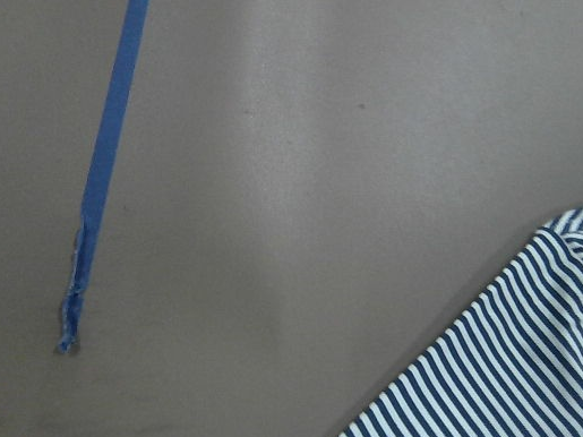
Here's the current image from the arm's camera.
Depth reading at point (229, 350)?
A) 0.479 metres
B) 0.232 metres
C) 0.112 metres
D) 0.989 metres
B
Distance from camera: which is greater, point (442, 379) or point (455, 88)?
A) point (455, 88)
B) point (442, 379)
A
What's the distance from my viewpoint to point (395, 160)?
A) 0.274 metres
B) 0.193 metres
A
Would you say point (430, 217) sits under 0.5 metres away from the camera?
A) Yes
B) No
A
So how far away from us is point (565, 226) in this picture?
A) 0.276 metres
B) 0.170 metres
A
How far apart are point (565, 226) and point (455, 88) in real space, point to point?
A) 0.065 metres
B) 0.095 metres
C) 0.138 metres
B
